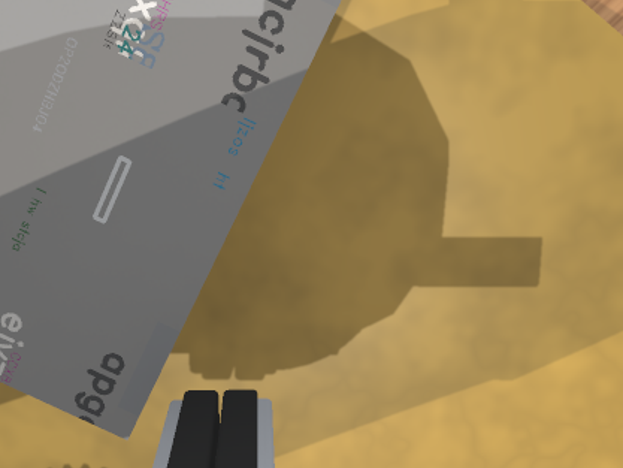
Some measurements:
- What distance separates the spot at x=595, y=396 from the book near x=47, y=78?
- approx. 0.154 m
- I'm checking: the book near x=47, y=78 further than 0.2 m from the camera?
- nope
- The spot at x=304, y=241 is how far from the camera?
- approx. 0.150 m
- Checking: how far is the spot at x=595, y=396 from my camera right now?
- approx. 0.164 m
